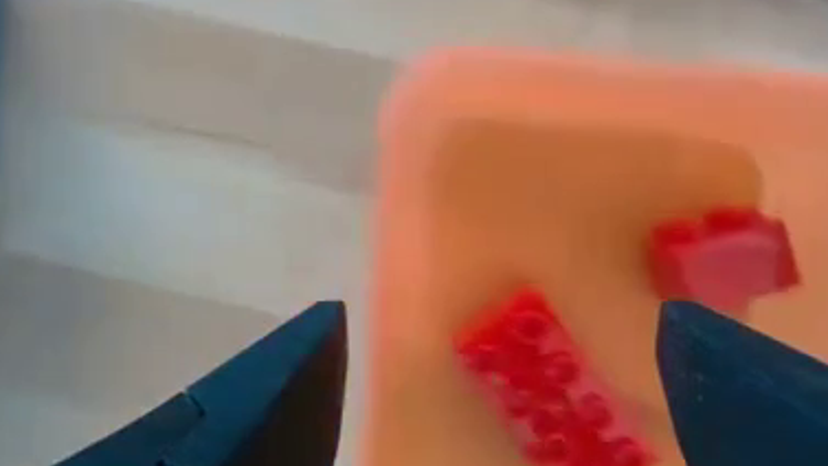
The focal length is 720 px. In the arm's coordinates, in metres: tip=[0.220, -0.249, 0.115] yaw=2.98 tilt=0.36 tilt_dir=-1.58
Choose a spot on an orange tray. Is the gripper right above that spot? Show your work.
Orange tray: at (438, 267)
Spot straight below the gripper: (508, 277)
Gap right in the picture ≈ -0.023 m
Gap up in the picture ≈ 0.003 m
Picture right, in the arm's axes = (cos(yaw), sin(yaw)) = (cos(2.98), sin(2.98)) = (-0.987, 0.161)
Picture up, in the arm's axes = (-sin(yaw), cos(yaw)) = (-0.161, -0.987)
Move = gap right · picture right + gap up · picture up = -0.023 · (-0.987, 0.161) + 0.003 · (-0.161, -0.987) = (0.022, -0.007) m
Goal = tip + move = (0.220, -0.249) + (0.022, -0.007) = (0.242, -0.256) m
Length of the move = √(0.022² + (-0.007)²) = 0.023 m
Lined up (within 0.02 m)? 0.023 ≥ 0.02, so no
